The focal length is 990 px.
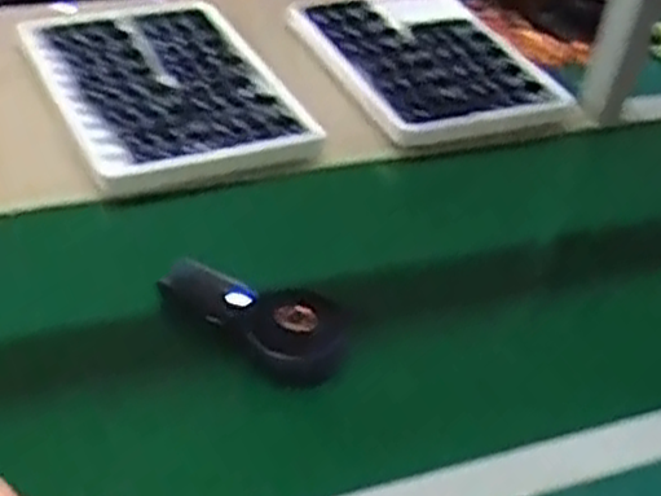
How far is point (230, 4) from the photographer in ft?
3.969

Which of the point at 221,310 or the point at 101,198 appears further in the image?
the point at 101,198

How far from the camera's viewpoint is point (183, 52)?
3.706 feet

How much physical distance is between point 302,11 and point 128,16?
20.8 centimetres

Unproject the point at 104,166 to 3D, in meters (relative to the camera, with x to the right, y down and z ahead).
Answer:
(-0.221, -0.080, 0.957)

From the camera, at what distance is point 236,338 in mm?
841

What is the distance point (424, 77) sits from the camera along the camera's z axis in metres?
1.131

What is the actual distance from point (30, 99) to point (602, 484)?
27.18 inches

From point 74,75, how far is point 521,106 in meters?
0.490

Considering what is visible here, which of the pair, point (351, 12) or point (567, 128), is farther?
point (351, 12)

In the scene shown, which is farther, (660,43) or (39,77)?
(660,43)

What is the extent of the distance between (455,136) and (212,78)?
0.276 meters

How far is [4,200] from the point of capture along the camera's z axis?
3.114 ft

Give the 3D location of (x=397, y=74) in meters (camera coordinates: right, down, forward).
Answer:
(0.077, -0.198, 1.133)

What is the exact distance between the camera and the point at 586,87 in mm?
1134

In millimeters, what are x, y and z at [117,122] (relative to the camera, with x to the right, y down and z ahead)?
(-220, -130, 1014)

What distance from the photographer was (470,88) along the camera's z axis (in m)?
1.103

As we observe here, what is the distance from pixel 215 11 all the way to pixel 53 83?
0.766 ft

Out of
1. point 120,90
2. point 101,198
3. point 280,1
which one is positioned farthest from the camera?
point 280,1

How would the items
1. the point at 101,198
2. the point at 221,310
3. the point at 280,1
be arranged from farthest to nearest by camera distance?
the point at 280,1 > the point at 101,198 > the point at 221,310

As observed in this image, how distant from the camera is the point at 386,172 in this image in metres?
1.070

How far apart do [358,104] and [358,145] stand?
0.176ft

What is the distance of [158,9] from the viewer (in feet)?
3.950
